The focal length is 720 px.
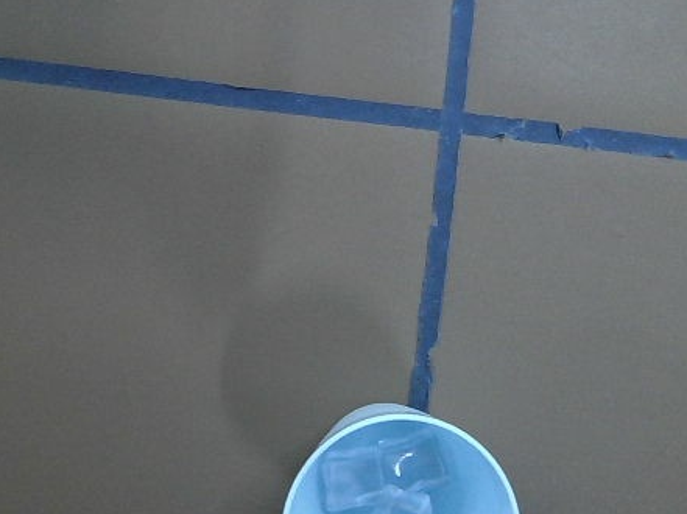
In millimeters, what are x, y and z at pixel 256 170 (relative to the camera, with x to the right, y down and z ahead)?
(-39, -38, 320)

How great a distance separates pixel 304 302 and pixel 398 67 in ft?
0.370

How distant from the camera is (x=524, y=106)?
12.69 inches

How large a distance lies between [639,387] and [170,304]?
0.684 ft

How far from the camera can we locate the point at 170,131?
12.60 inches

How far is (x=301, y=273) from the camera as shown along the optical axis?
1.045 ft

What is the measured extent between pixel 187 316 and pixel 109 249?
0.045 meters

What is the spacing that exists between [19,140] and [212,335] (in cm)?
12.1

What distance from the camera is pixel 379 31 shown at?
1.059 ft

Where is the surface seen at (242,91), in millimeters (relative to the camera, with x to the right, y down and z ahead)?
(-45, -74, 321)

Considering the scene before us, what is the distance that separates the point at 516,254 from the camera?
0.320 meters

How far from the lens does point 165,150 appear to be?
320 millimetres

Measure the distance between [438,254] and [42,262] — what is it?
0.569 feet

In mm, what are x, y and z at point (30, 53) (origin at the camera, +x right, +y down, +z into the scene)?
(-139, -90, 320)

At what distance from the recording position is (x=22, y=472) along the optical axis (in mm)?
314

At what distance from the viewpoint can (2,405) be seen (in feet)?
1.032

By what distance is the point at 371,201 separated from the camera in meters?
0.320

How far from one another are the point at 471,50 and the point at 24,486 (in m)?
0.273
